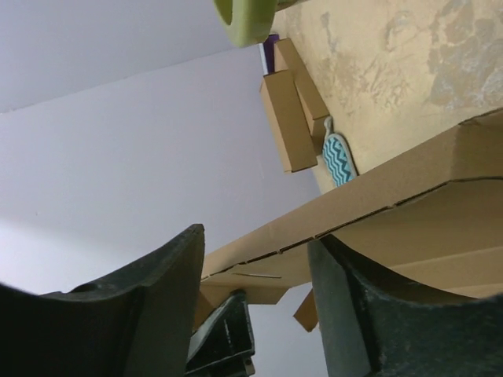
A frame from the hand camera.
Suppose the robot wants the cardboard at (423, 214) dead centre in its view. Should it rotate the camera right or left? Answer: Right.
Is the cardboard at (423, 214) closer to the image's right edge than to its left edge? Answer: Yes.
